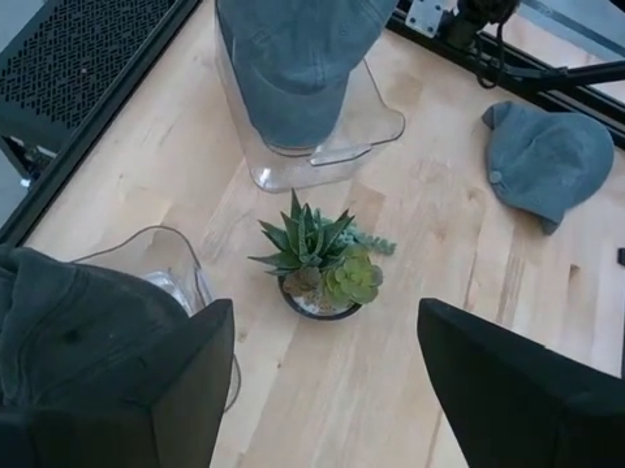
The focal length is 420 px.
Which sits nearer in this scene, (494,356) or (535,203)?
(494,356)

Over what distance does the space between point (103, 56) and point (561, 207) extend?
2.835 ft

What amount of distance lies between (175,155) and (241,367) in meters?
0.262

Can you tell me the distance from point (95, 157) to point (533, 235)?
1.917 feet

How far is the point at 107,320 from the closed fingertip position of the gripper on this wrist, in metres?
0.260

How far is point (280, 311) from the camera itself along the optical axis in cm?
47.2

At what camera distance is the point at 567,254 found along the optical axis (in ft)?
2.028

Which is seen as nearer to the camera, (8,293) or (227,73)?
(8,293)

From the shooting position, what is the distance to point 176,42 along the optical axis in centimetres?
56.1

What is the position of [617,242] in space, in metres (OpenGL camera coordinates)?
(0.452, -0.013, -0.655)

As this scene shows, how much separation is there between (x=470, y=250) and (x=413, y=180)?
0.394 feet

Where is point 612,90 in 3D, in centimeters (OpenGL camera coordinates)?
(52.0, 25.0, -76.9)

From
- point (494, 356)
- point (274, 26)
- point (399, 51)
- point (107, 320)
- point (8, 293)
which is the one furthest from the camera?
point (399, 51)

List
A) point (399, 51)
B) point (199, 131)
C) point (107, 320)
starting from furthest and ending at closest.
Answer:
1. point (399, 51)
2. point (199, 131)
3. point (107, 320)

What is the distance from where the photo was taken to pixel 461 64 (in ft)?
2.291

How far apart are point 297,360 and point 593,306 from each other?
1.393 feet

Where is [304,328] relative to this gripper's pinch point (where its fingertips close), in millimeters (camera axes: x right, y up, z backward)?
(-12, -86, -363)

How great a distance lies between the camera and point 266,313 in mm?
466

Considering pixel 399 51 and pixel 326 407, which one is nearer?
pixel 326 407

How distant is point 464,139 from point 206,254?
0.417 metres

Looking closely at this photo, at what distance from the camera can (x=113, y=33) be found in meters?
0.858

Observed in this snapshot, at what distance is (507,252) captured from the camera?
1.930 feet

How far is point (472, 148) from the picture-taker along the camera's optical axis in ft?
2.097

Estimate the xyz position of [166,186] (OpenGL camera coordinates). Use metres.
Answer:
(-0.173, 0.056, -0.485)

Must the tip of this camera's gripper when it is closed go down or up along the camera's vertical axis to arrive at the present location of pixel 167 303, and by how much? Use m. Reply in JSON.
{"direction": "down", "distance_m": 0.045}

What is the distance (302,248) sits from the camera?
1.313ft

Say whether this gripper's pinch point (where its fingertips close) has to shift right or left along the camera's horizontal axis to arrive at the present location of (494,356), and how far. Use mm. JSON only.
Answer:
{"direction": "right", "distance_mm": 29}
